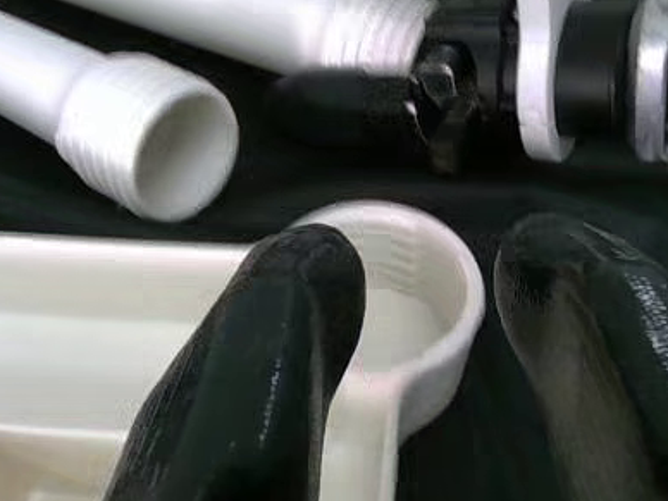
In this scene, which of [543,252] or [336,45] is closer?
[543,252]

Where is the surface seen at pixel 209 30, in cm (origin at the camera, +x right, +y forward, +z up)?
(-5.0, 28.0, 8.9)

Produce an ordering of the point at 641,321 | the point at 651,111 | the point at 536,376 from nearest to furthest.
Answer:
the point at 641,321, the point at 536,376, the point at 651,111

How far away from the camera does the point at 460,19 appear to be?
22.1cm

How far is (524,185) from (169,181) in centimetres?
12.2

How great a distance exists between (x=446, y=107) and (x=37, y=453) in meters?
0.150

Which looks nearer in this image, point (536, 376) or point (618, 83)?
point (536, 376)

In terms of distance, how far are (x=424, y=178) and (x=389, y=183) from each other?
0.012 m

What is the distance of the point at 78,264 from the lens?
19.0 centimetres

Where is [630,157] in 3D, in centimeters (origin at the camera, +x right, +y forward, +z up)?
(10.8, 25.0, 3.4)

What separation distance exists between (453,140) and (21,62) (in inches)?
5.93

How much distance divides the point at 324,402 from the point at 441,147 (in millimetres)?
165

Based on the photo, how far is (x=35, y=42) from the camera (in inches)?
9.81

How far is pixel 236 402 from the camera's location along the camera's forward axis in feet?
0.208

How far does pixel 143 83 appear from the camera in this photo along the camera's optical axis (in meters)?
0.224

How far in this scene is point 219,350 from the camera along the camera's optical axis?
0.069 meters

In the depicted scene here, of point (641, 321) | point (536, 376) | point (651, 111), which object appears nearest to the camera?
point (641, 321)

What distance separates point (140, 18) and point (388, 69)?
0.424 feet

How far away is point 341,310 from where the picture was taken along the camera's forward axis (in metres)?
0.087

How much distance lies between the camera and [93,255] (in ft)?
0.618

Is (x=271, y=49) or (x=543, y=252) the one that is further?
(x=271, y=49)

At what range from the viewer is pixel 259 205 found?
0.804 feet

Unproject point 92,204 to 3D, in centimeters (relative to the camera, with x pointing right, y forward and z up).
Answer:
(-8.4, 24.9, 1.6)
